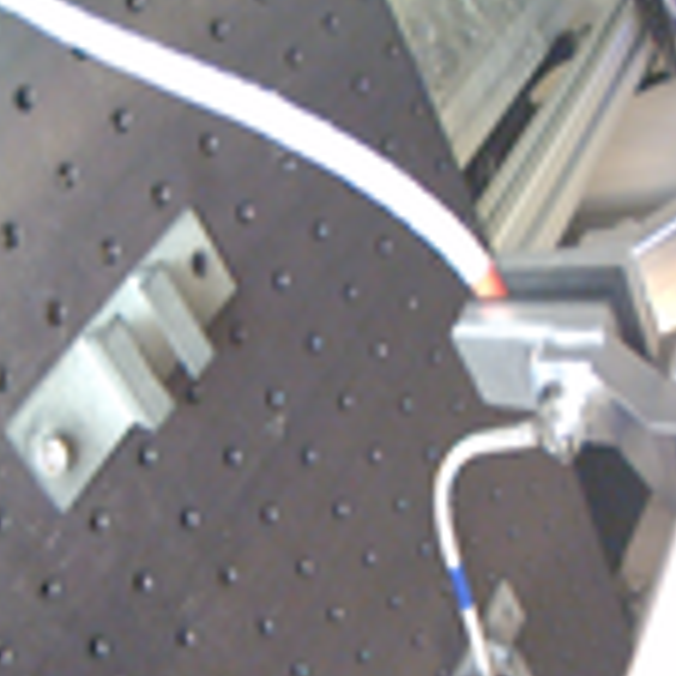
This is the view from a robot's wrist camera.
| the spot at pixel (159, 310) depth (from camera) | 193 millimetres |
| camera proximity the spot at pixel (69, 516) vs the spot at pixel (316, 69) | the spot at pixel (69, 516) |
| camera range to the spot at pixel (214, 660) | 233 millimetres |
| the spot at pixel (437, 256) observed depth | 303 millimetres |
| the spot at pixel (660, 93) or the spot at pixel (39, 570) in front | the spot at pixel (39, 570) |
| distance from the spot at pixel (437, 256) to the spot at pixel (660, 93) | 976 millimetres |
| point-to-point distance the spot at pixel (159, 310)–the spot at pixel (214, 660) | 109 millimetres |
